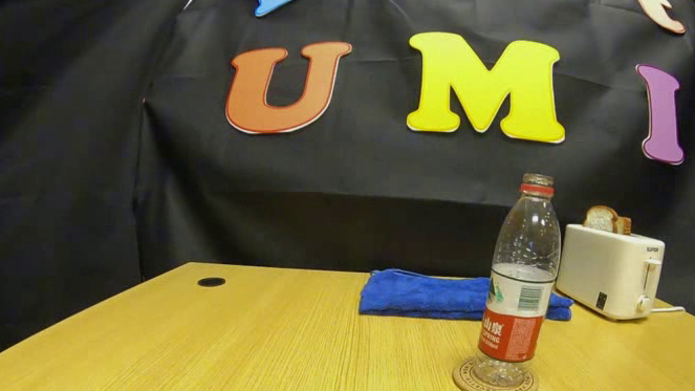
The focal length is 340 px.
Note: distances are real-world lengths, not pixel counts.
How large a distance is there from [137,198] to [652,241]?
1.132 metres

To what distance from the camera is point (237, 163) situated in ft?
2.461

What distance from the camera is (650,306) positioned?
36.0cm

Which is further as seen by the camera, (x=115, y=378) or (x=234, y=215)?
(x=234, y=215)

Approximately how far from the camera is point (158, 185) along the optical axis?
80.2 centimetres

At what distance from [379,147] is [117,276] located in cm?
74.1

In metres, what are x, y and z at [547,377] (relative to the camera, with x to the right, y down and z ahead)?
(0.201, 0.196, 0.242)

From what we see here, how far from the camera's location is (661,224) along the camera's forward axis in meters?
0.521

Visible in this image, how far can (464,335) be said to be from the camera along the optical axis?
0.361 meters

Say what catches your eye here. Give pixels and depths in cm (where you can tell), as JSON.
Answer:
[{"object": "round coaster", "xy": [472, 383], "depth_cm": 24.4}, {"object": "folded blue cloth", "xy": [453, 295], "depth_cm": 46.4}, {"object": "wooden table", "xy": [160, 381], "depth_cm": 23.4}, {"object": "white toaster", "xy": [611, 272], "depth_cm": 38.8}, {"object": "clear water bottle", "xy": [519, 295]}]

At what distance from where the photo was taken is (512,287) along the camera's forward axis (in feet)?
0.790

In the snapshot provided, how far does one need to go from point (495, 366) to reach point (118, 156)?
3.106 ft

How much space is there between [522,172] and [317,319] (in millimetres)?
503

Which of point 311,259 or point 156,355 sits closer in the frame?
point 156,355

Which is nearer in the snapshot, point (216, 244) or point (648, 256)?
point (648, 256)

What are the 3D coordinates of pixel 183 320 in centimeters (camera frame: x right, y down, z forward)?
(-23.0, 17.6, 39.0)

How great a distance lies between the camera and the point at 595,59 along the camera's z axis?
1.901 feet

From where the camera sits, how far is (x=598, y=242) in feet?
1.436
